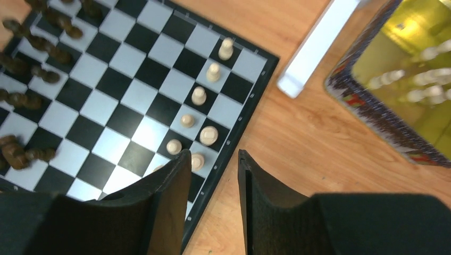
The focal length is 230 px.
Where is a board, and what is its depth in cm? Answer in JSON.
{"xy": [118, 102], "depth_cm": 25.9}
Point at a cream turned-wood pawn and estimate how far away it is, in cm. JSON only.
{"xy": [209, 133], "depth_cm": 24.5}
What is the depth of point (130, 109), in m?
0.26
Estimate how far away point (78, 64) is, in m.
0.26
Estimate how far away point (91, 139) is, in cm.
25.2
